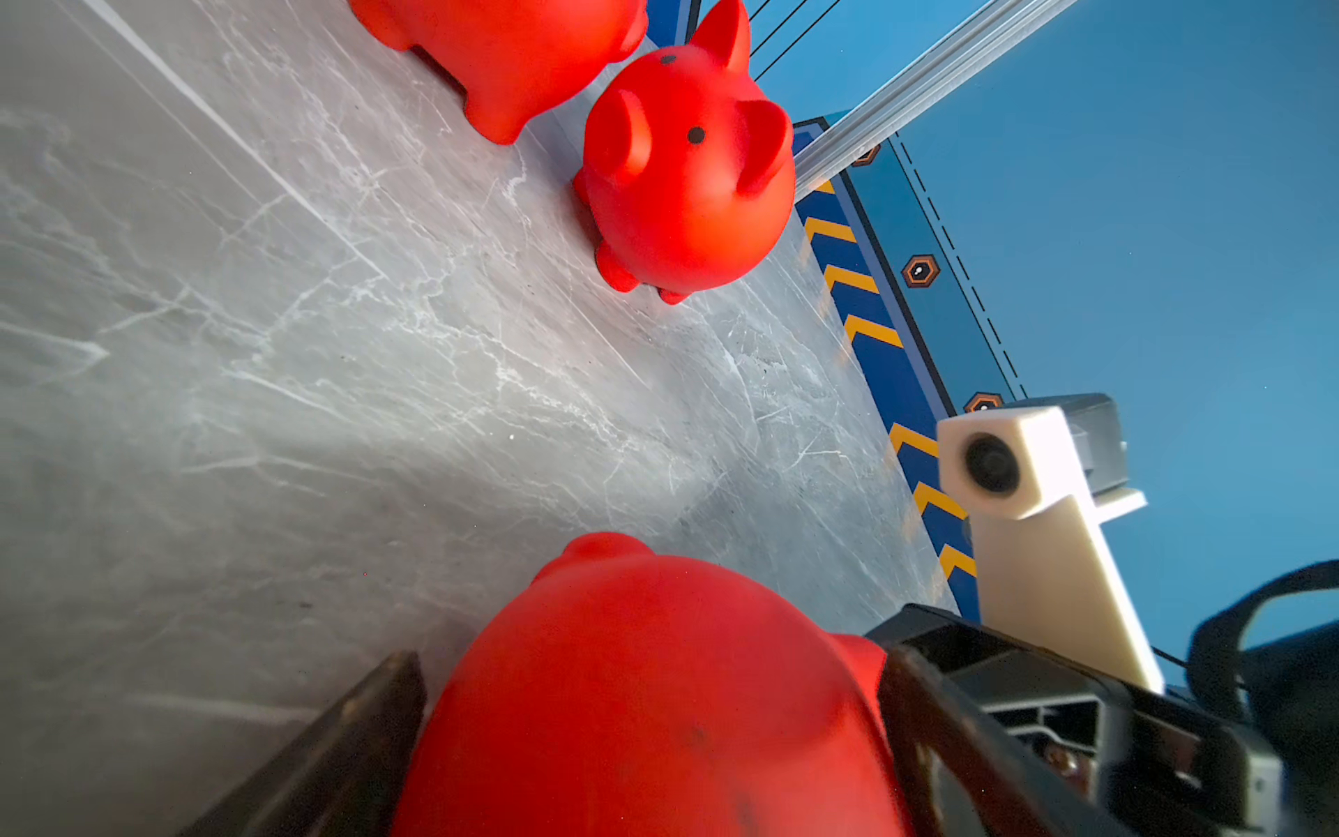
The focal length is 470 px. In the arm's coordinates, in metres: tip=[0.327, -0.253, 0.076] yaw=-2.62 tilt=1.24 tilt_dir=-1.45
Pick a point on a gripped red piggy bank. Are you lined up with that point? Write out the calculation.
Gripped red piggy bank: at (685, 178)
Spot straight below the gripper: (655, 676)
Offset right in the image ≈ 0.014 m
Offset up in the image ≈ 0.175 m
Image right, in the arm's axes = (cos(yaw), sin(yaw)) = (cos(-2.62), sin(-2.62)) = (-0.867, -0.498)
Image up, in the arm's axes = (-sin(yaw), cos(yaw)) = (0.498, -0.867)
Move = offset right × image right + offset up × image up = 0.014 × (-0.867, -0.498) + 0.175 × (0.498, -0.867) = (0.075, -0.159) m
New position = tip + move = (0.327, -0.253) + (0.075, -0.159) = (0.402, -0.412) m
Distance to move = √(0.075² + (-0.159)²) = 0.176 m
Lined up (within 0.02 m)? 0.176 ≥ 0.02, so no
